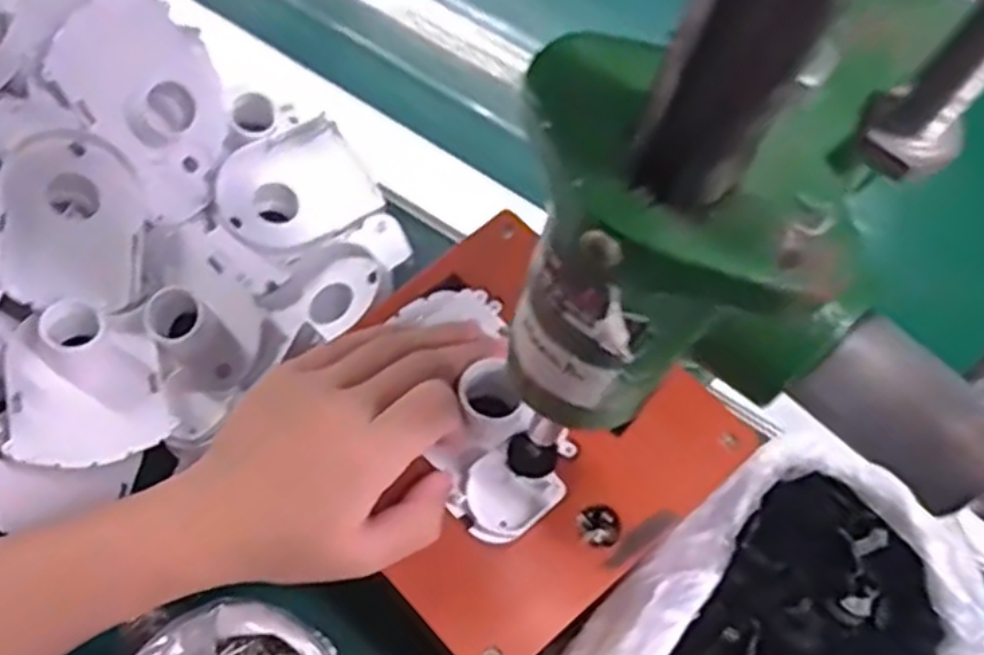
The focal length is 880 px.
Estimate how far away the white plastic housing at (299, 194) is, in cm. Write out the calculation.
Edge pixels: (216, 222), (358, 158)
Actual size ≈ 8.1 cm
Apparent size = √((358 − 216)² + (222 − 158)²) = 156 px
Depth = focal length × actual size / apparent size = 880 × 8.1 / 156 = 45.7 cm
